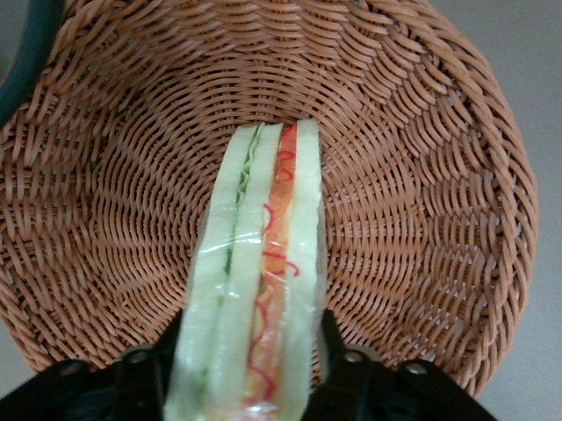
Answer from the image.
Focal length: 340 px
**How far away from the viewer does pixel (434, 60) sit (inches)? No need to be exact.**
6

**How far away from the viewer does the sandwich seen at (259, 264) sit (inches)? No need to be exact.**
5

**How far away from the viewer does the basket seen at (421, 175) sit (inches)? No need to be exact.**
8

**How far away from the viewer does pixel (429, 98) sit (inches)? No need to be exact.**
7

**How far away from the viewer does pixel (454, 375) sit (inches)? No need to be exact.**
7

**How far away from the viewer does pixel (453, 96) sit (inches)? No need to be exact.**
6

